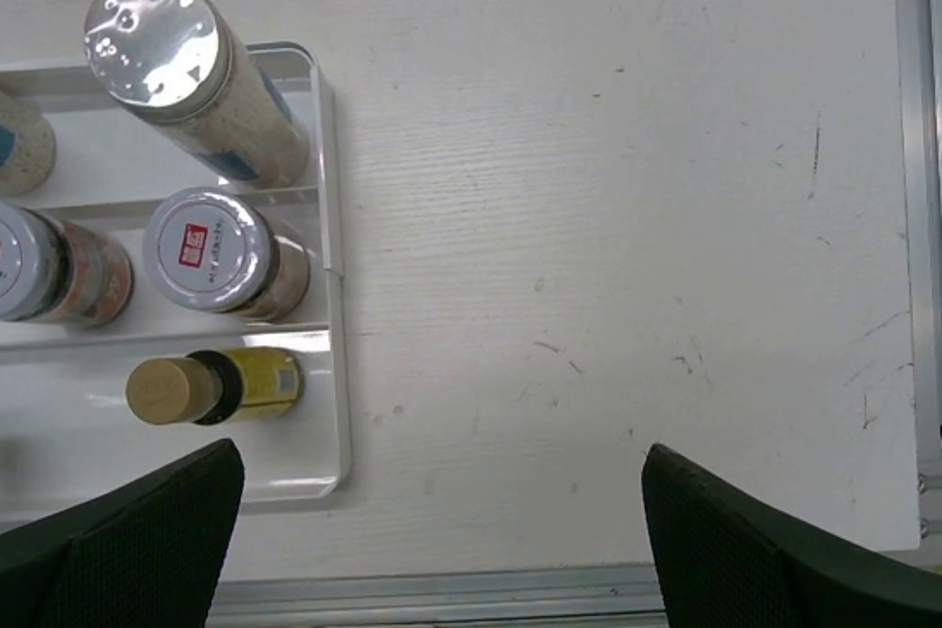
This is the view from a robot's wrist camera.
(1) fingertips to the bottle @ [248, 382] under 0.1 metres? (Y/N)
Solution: N
